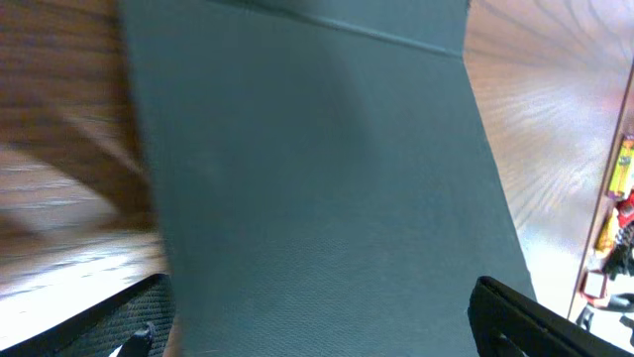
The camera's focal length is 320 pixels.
Q: How far away from the viewer does the spot at pixel [21, 267] sit?
A: 9.3 centimeters
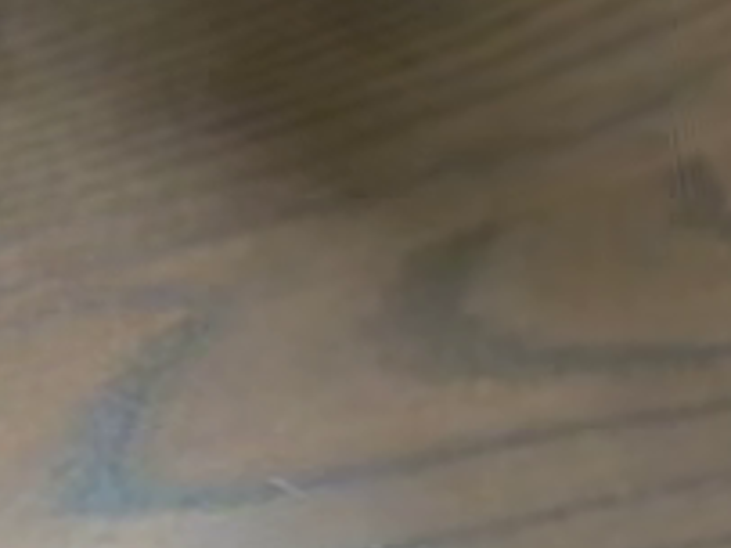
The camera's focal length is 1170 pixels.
Q: How far away from the viewer does the spot at pixel [505, 463] sit?
A: 30.5 centimeters
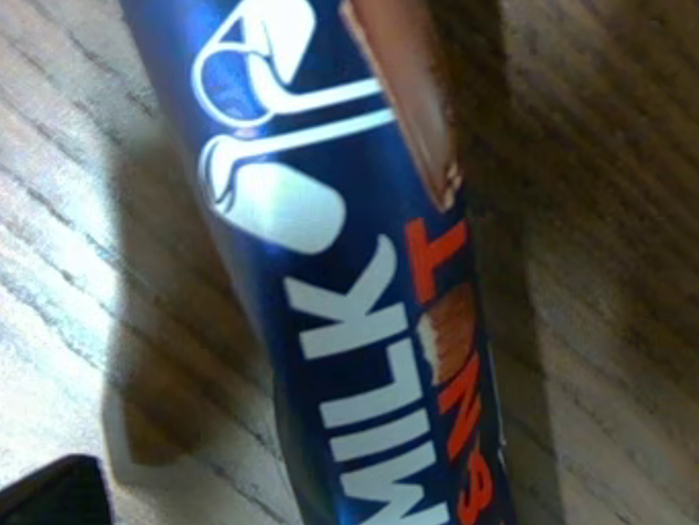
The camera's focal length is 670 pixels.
Q: How far away from the viewer does the spot at pixel [27, 277] sit?
A: 9.3 centimeters
